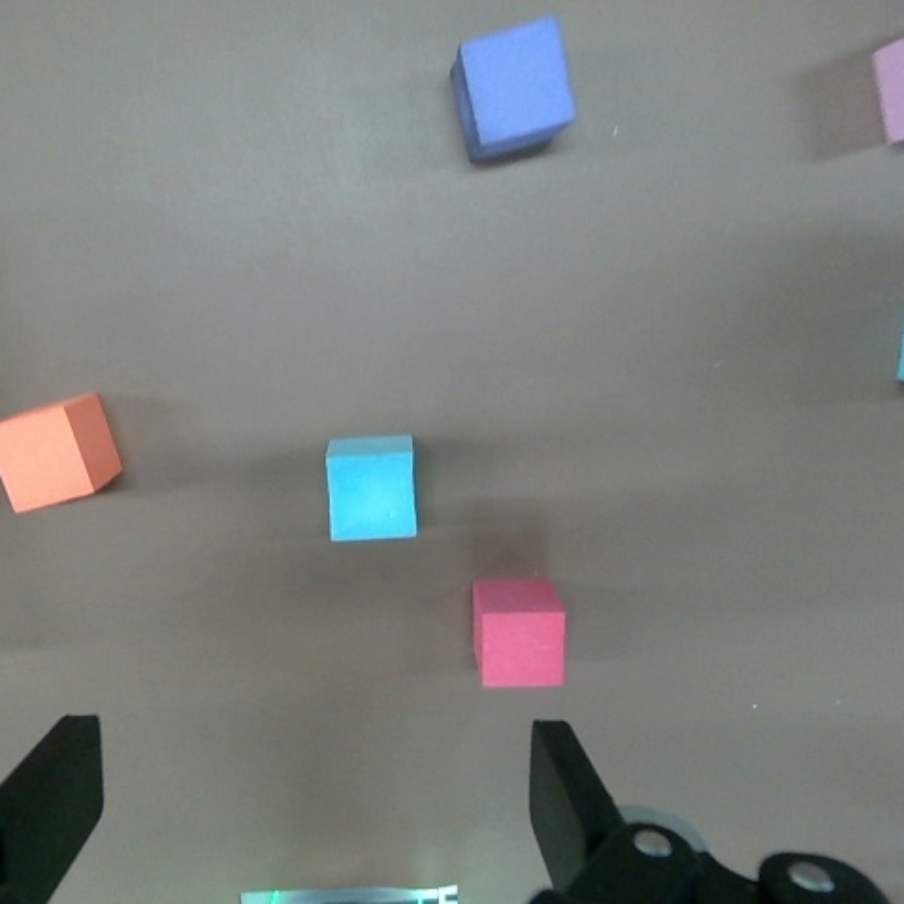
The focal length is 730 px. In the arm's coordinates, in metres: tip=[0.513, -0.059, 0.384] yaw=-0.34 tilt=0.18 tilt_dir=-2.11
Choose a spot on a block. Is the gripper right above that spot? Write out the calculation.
Block: pixel (55, 456)
Spot straight below the gripper: (369, 404)
Gap right in the image ≈ -0.212 m
Gap up in the image ≈ -0.021 m
Image right, in the arm's axes = (cos(yaw), sin(yaw)) = (cos(-0.34), sin(-0.34)) = (0.943, -0.333)
Image up, in the arm's axes = (-sin(yaw), cos(yaw)) = (0.333, 0.943)
Move = gap right × image right + gap up × image up = -0.212 × (0.943, -0.333) + (-0.021) × (0.333, 0.943) = (-0.207, 0.051) m
Target = tip + move = (0.513, -0.059) + (-0.207, 0.051) = (0.306, -0.008) m
Length of the move = √((-0.207)² + 0.051²) = 0.213 m
Lined up (within 0.02 m)? 0.213 ≥ 0.02, so no
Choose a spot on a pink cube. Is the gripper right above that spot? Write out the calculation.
Pink cube: pixel (516, 613)
Spot straight below the gripper: (369, 404)
Gap right in the image ≈ 0.102 m
Gap up in the image ≈ -0.138 m
Image right, in the arm's axes = (cos(yaw), sin(yaw)) = (cos(-0.34), sin(-0.34)) = (0.943, -0.333)
Image up, in the arm's axes = (-sin(yaw), cos(yaw)) = (0.333, 0.943)
Move = gap right × image right + gap up × image up = 0.102 × (0.943, -0.333) + (-0.138) × (0.333, 0.943) = (0.050, -0.164) m
Target = tip + move = (0.513, -0.059) + (0.050, -0.164) = (0.563, -0.223) m
Length of the move = √(0.050² + (-0.164)²) = 0.171 m
Lined up (within 0.02 m)? 0.171 ≥ 0.02, so no
